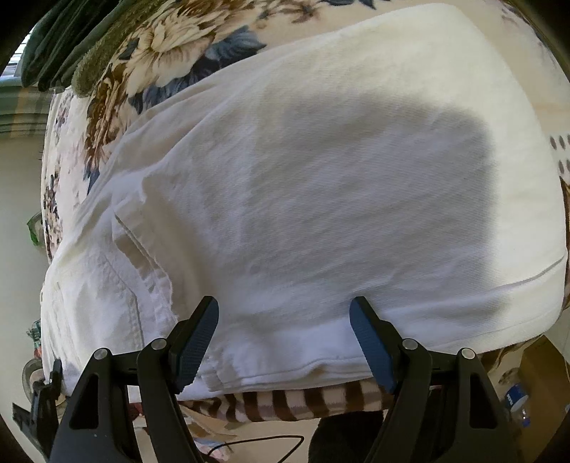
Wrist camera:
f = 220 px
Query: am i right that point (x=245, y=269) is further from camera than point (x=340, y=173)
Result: Yep
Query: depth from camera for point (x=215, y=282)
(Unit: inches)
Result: 5.2
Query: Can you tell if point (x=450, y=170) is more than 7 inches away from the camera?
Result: Nope
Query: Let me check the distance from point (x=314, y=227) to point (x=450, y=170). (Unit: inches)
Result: 3.0
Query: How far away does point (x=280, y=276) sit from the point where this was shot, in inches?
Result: 4.6
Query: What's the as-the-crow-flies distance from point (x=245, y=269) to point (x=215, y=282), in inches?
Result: 1.0
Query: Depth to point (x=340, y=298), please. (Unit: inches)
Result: 4.2
